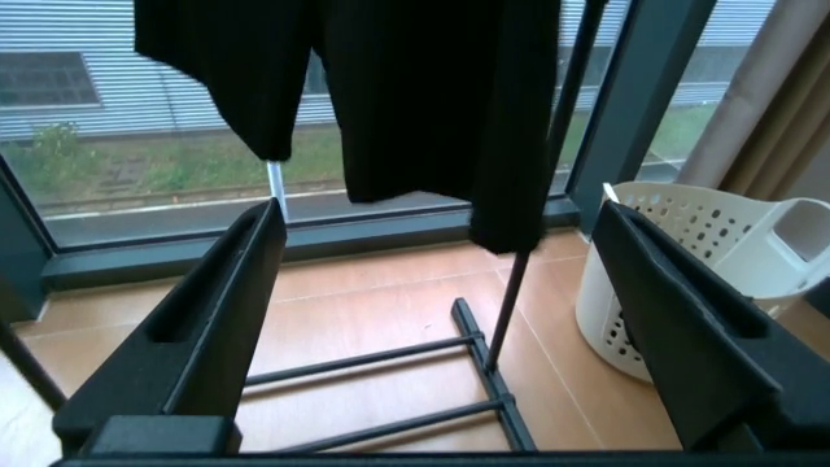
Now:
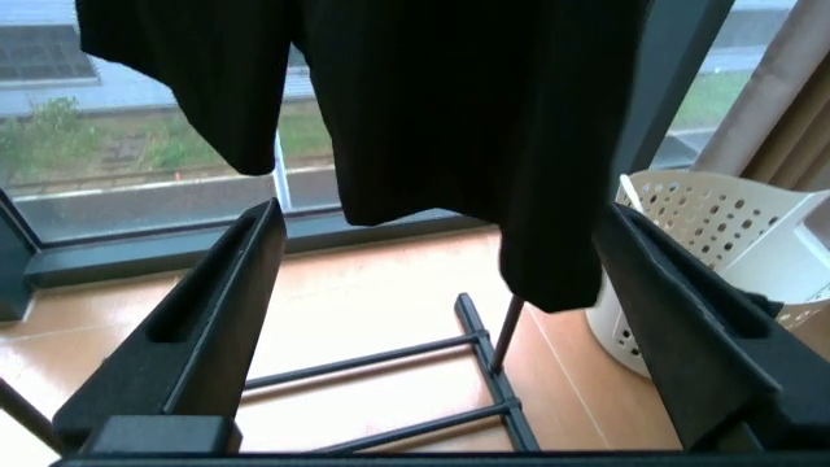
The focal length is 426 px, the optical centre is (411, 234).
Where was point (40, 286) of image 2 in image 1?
[55, 288]
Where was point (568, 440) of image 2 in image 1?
[560, 434]
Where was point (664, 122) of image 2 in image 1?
[644, 141]
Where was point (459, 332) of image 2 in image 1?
[456, 334]
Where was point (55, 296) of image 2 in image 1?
[68, 298]
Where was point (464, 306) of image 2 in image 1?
[461, 310]
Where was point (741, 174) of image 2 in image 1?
[717, 187]
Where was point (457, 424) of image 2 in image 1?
[453, 418]
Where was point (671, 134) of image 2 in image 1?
[652, 153]
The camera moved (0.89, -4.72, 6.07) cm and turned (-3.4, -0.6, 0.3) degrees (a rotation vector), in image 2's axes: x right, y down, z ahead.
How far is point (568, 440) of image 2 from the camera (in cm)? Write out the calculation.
Match in image 1: (560, 434)
Lens distortion: small
Corrected for the turn = (560, 434) rotated by (3.4, 0.6, -0.3) degrees = (562, 404)
Shift in y = 404 − 440 = -36 px
Pixels from centre = 404 − 234 = 170 px
Depth = (focal length × move down − pixels from centre × move ahead) ÷ shift = (426 × (-4.72) − 170 × 6.07) ÷ (-36) = (-2010.72 − 1031.9) ÷ (-36) = -3042.62 ÷ (-36) = 84.5 cm
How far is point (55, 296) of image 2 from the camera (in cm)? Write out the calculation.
Match in image 1: (68, 298)
Lens distortion: small
Corrected for the turn = (68, 298) rotated by (3.4, 0.6, -0.3) degrees = (78, 274)
Shift in x = 78 − 55 = 23 px
Pixels from centre = 78 − 411 = -333 px
Depth = (focal length × move right − pixels from centre × move ahead) ÷ shift = (426 × 0.89 − (-333) × 6.07) ÷ 23 = (379.14 − (-2021.31)) ÷ 23 = 2400.45 ÷ 23 = 104.4 cm
